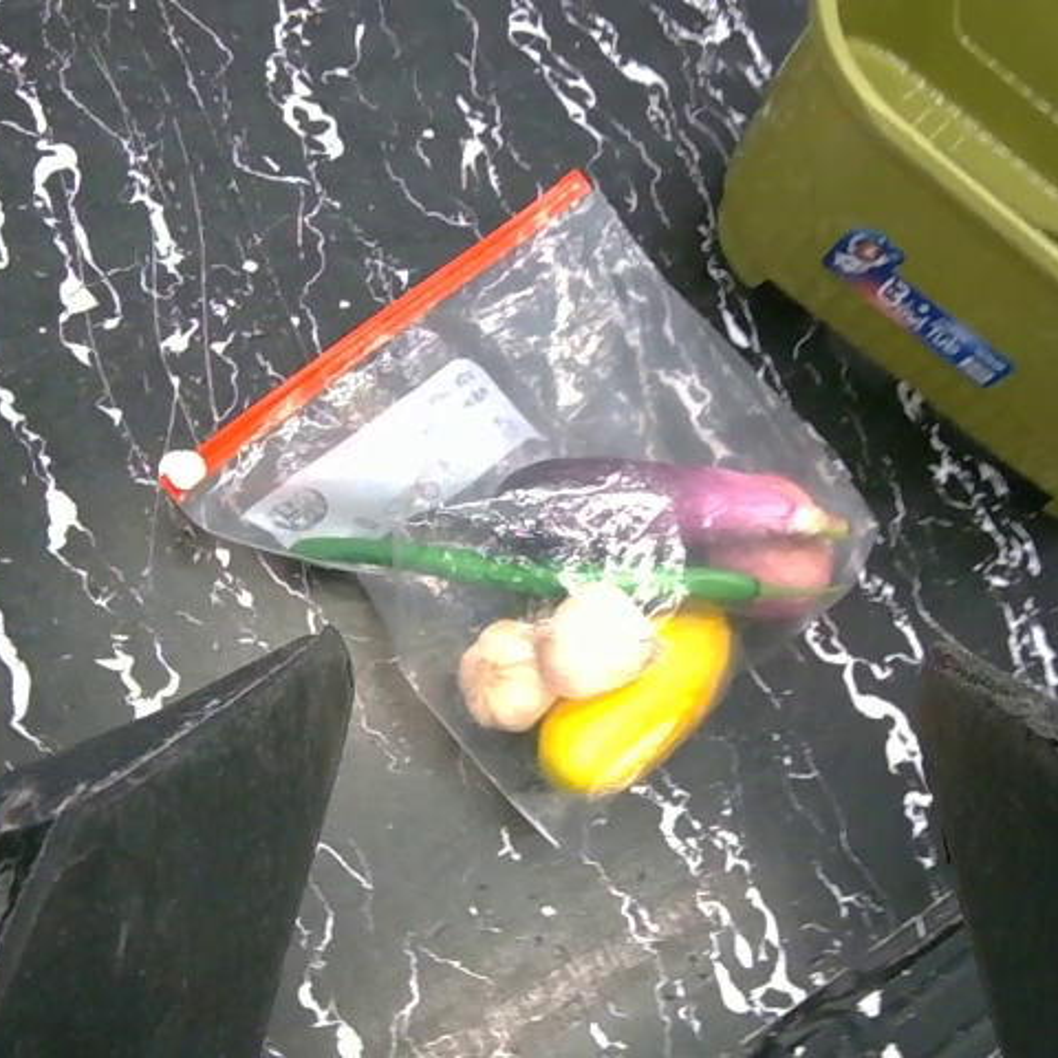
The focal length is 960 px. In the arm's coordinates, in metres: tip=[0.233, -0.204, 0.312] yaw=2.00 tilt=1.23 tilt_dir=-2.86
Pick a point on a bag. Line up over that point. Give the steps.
Bag: pixel (530, 457)
Spot straight below the gripper: (388, 790)
Offset right in the image ~ 0.055 m
Offset up in the image ~ 0.163 m
Image right, in the arm's axes = (cos(yaw), sin(yaw)) = (cos(2.00), sin(2.00)) = (-0.416, 0.909)
Image up, in the arm's axes = (-sin(yaw), cos(yaw)) = (-0.909, -0.416)
Move = offset right * image right + offset up * image up = 0.055 * (-0.416, 0.909) + 0.163 * (-0.909, -0.416) = (-0.171, -0.018) m
Target = tip + move = (0.233, -0.204) + (-0.171, -0.018) = (0.062, -0.222) m
Length of the move = sqrt((-0.171)**2 + (-0.018)**2) = 0.172 m
Already lined up (within 0.02 m)? 0.172 >= 0.02, so no
